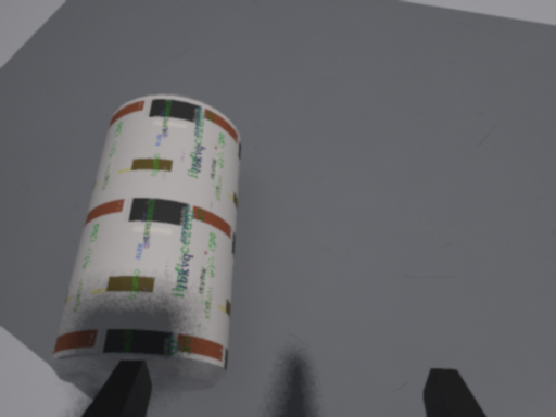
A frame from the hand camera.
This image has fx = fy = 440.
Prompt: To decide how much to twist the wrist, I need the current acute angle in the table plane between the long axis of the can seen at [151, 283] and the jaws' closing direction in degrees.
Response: 89

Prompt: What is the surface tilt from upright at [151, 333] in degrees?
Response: 59

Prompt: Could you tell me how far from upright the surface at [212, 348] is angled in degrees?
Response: 14

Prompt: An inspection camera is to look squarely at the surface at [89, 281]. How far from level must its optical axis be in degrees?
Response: 76

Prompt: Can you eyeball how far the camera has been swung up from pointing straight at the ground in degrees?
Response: 32

